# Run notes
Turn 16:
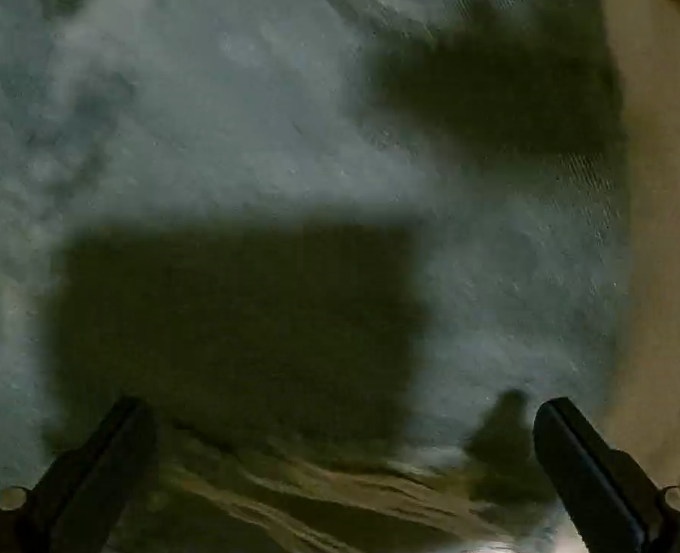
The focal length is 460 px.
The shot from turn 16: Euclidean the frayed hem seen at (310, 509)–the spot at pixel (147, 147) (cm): 16.0
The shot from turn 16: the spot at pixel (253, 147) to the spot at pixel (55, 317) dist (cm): 11.4
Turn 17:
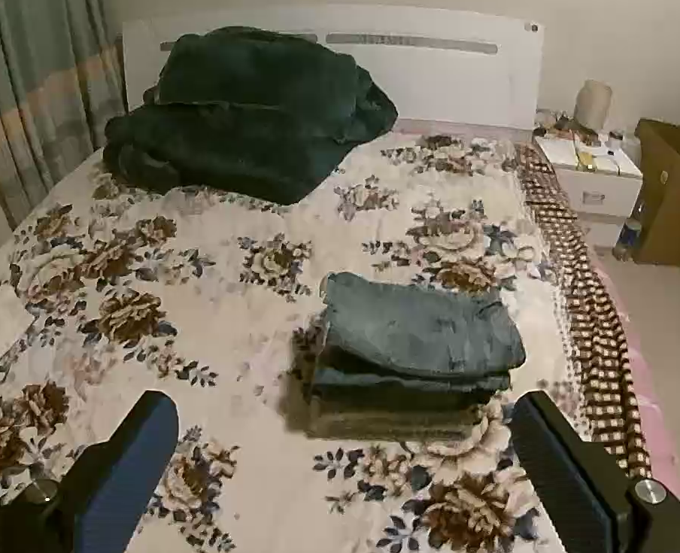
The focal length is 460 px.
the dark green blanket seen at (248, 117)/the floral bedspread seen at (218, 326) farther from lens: dark green blanket
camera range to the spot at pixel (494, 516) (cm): 65.6
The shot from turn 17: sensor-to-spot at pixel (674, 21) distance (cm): 143.3
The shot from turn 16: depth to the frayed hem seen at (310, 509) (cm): 17.3
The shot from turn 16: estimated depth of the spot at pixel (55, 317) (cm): 17.3
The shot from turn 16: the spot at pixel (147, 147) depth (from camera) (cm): 16.3
